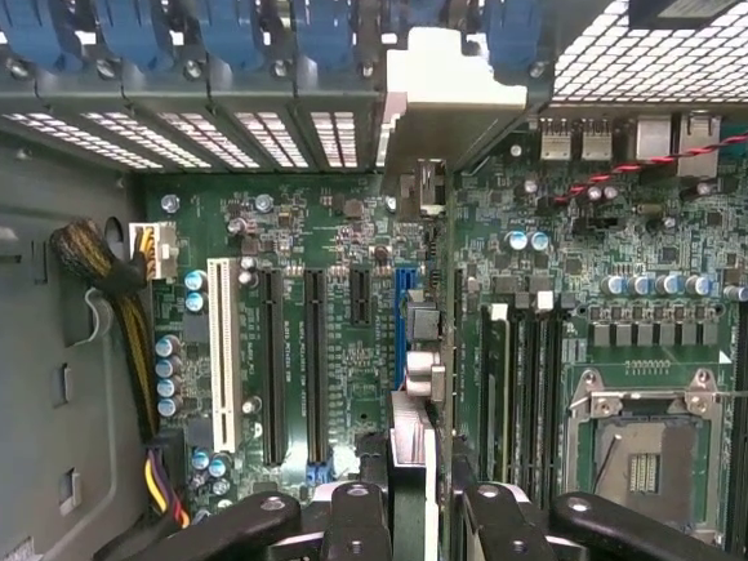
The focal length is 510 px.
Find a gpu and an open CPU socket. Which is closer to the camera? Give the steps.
Gpu: at (413, 484), depth ≈ 12.2 cm
Open CPU socket: at (642, 459), depth ≈ 24.5 cm
Comparison: 12.2 < 24.5
Answer: gpu
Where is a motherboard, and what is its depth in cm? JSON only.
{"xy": [321, 235], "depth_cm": 23.1}
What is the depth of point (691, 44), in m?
0.141
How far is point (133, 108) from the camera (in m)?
0.129
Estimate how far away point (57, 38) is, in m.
0.107
